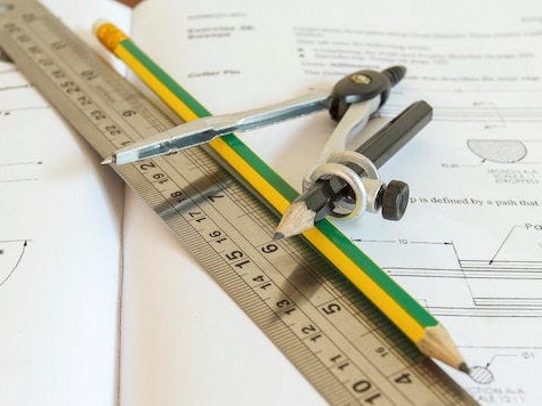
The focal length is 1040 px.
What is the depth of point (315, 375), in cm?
25.0
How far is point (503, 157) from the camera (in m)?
0.318
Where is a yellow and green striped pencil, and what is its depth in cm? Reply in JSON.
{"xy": [282, 200], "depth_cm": 28.2}
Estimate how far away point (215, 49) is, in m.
0.357
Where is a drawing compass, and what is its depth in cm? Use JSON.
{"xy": [332, 155], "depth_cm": 28.3}
